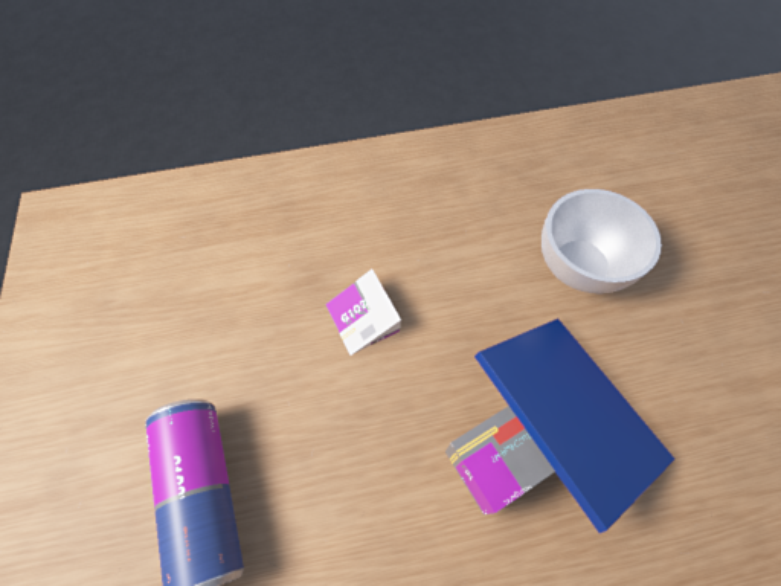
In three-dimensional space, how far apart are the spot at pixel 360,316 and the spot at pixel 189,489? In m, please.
0.196

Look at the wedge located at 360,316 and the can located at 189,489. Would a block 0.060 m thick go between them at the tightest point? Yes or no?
yes

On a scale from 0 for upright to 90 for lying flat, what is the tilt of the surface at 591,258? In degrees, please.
90

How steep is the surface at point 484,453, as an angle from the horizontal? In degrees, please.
0

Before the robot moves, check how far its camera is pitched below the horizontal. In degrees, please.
63

